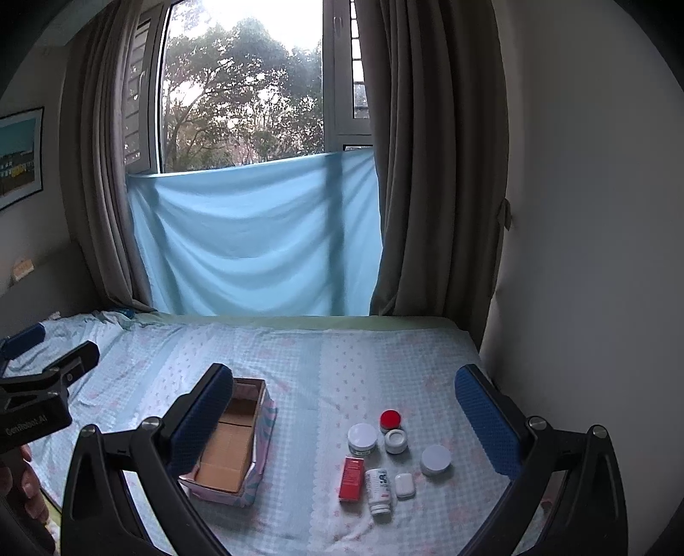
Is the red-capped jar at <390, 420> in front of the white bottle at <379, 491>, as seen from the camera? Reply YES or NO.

NO

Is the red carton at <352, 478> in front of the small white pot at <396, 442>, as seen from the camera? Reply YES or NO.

YES

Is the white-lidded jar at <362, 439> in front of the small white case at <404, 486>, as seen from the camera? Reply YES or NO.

NO

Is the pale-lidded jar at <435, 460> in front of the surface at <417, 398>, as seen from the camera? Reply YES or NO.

YES

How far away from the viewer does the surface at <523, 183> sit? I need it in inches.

27.7 in

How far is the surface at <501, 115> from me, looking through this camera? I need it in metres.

0.641 m

